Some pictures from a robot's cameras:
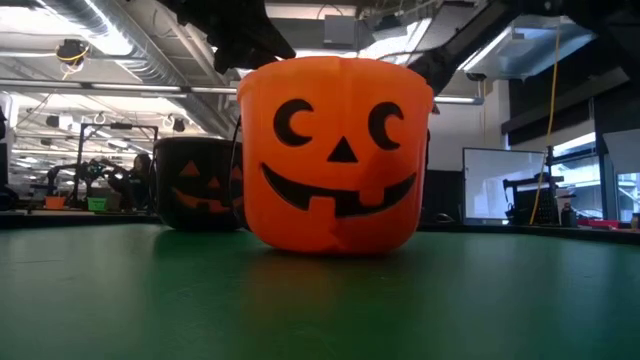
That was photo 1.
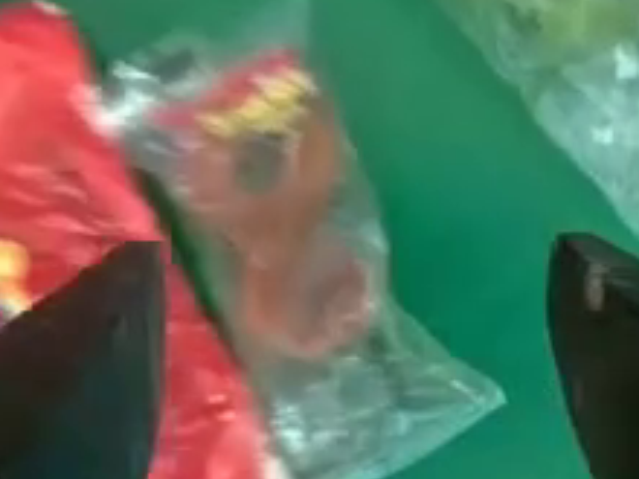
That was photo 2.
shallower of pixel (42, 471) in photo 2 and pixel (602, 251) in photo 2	Pixel (42, 471) in photo 2
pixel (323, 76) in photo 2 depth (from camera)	14.2 cm
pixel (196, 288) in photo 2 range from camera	13.9 cm
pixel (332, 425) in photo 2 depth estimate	14.3 cm
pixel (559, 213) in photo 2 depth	14.8 cm
